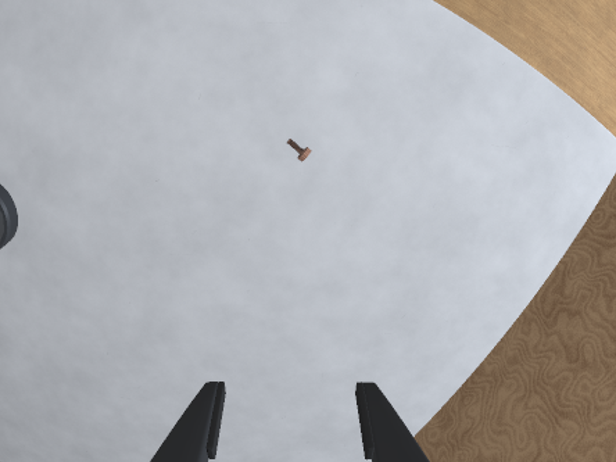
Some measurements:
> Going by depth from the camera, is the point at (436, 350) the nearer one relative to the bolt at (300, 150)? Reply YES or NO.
NO
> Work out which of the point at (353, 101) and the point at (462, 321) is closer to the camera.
the point at (353, 101)
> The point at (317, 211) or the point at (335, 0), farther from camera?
the point at (317, 211)
